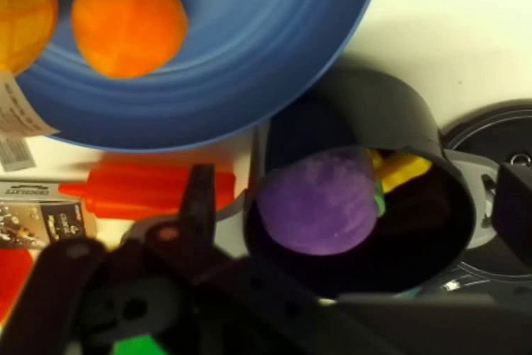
1. To line the red bottle located at (151, 190) up horizontally with the purple plush toy in the image, which way should it slide, left or right?
Right.
2. For someone standing behind the camera and looking the same way, is the red bottle located at (151, 190) to their left or right?
Left.
